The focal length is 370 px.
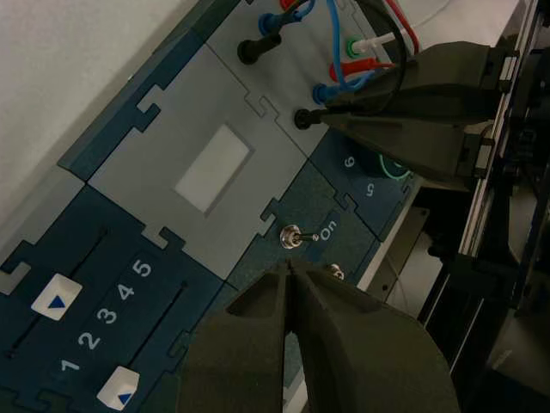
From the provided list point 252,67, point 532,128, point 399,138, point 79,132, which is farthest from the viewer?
point 252,67

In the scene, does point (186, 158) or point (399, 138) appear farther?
point (186, 158)

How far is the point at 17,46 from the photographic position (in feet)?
0.586

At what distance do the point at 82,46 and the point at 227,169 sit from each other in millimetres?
102

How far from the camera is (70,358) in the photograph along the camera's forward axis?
0.182 m

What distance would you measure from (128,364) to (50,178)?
0.107m

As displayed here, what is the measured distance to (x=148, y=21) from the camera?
0.211 m

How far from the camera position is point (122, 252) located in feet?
0.625

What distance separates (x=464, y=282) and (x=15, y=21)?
9.40 inches

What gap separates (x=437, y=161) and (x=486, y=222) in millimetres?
32

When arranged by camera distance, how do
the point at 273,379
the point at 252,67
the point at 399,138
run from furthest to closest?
1. the point at 252,67
2. the point at 399,138
3. the point at 273,379

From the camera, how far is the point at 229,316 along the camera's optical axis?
88mm

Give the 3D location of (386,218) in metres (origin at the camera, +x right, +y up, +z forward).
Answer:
(0.091, -0.010, 0.307)

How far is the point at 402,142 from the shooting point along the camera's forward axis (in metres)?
0.171

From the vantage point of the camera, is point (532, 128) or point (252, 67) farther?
point (252, 67)

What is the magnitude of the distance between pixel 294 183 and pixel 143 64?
4.55 inches

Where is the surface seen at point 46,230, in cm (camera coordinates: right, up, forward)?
(-10.6, -1.1, 16.9)

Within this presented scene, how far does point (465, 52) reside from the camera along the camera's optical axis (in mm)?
161

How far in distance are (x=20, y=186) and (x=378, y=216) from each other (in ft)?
0.799

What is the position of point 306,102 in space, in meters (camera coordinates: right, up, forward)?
(0.020, 0.068, 0.246)

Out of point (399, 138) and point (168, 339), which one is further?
point (168, 339)

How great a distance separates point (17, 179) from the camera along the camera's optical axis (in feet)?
0.600

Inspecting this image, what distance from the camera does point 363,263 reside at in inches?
11.84
